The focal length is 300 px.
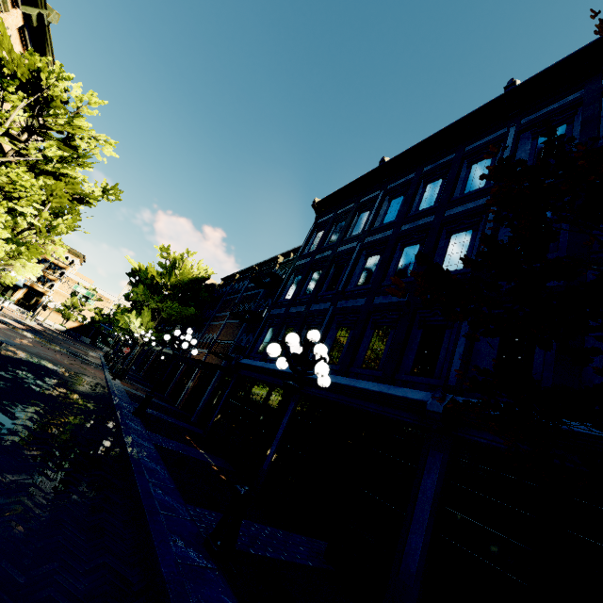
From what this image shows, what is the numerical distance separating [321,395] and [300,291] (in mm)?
6182

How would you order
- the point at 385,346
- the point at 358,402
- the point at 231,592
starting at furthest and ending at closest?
the point at 385,346, the point at 358,402, the point at 231,592

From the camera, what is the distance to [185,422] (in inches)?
605

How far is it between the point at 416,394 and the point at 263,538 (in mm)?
4094

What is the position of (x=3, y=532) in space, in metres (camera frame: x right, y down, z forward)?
(-3.07, 2.38, 3.11)

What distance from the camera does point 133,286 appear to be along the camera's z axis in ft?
96.6

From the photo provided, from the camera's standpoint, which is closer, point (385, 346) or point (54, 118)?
point (385, 346)

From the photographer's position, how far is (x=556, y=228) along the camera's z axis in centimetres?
318

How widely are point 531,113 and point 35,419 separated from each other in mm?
15088

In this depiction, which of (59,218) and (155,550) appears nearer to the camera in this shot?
(155,550)

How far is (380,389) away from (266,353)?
6.59m

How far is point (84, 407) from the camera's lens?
9477 mm

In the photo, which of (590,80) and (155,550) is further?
(590,80)

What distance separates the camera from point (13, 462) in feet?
14.7

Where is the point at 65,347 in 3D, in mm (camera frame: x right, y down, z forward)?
(-20549, 3979, 26250)

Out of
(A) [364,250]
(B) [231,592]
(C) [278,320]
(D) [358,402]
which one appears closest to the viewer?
(B) [231,592]

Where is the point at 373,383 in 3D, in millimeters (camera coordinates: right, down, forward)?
(1789, 2047, 7484)

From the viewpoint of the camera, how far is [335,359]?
31.2 feet

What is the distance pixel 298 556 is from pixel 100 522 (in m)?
3.55

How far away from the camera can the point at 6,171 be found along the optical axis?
1098 cm

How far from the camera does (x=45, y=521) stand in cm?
357

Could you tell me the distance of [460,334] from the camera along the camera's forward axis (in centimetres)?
657

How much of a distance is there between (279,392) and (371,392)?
4423mm
